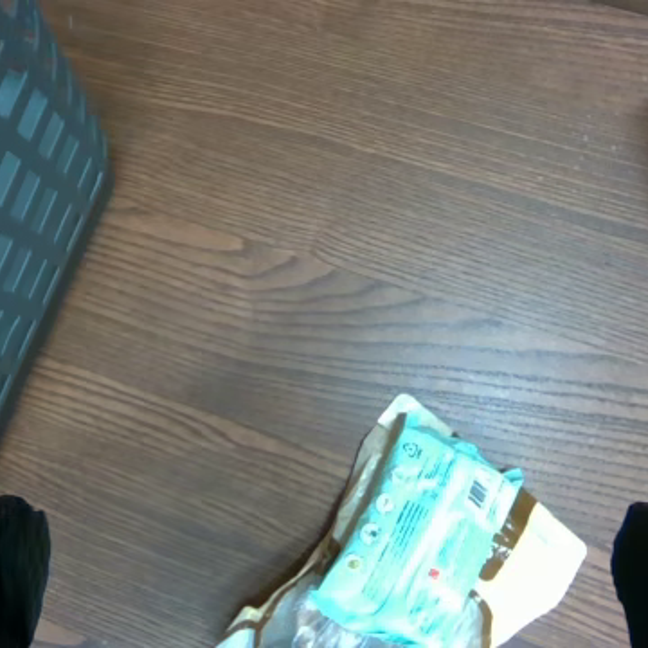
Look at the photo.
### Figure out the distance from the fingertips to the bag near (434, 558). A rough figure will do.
27 centimetres.

